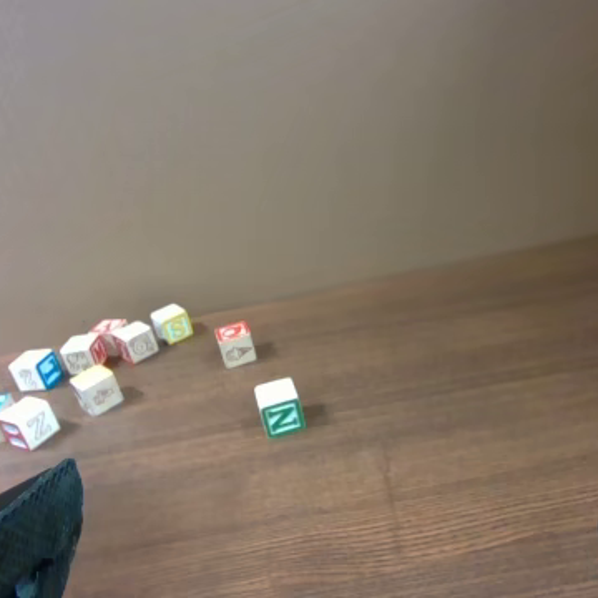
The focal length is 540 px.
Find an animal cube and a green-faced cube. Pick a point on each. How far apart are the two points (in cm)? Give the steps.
Animal cube: at (27, 421), depth ~ 43.4 cm
Green-faced cube: at (274, 392), depth ~ 40.9 cm
Difference in the image plane ~ 20.6 cm
Depth difference = 43.4 - 40.9 = 2.5 cm
Straight-line distance = sqrt(difference in the image plane**2 + depth difference**2) = sqrt(20.6**2 + 2.5**2) = 20.8 cm
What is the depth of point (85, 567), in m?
0.325
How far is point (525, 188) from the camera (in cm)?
62.3
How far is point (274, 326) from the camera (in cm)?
57.4
